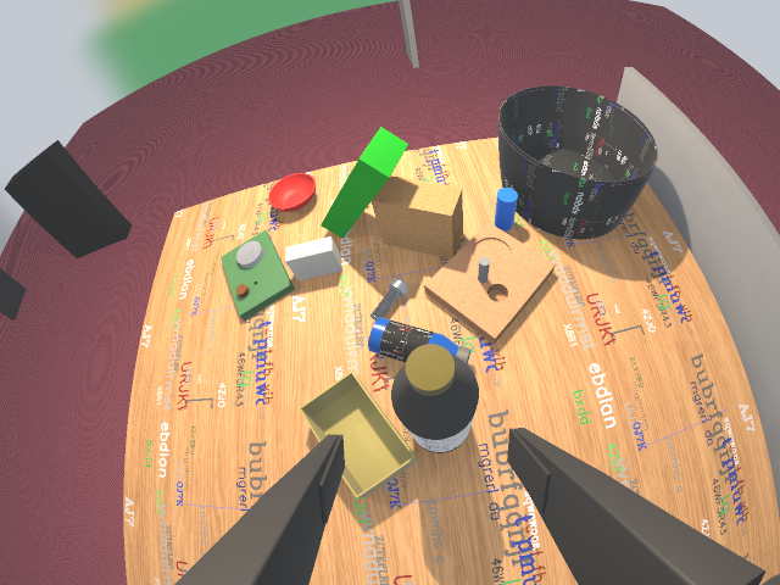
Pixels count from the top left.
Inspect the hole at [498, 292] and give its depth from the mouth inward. ~0.016 meters
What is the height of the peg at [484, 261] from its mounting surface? ~0.040 meters
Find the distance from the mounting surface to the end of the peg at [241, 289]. ~0.010 meters
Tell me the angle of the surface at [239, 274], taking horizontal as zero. ~0 degrees
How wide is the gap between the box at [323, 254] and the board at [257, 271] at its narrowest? ~0.010 meters
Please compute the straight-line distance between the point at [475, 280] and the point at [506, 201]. ~0.118 meters
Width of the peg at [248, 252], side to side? ~0.046 meters
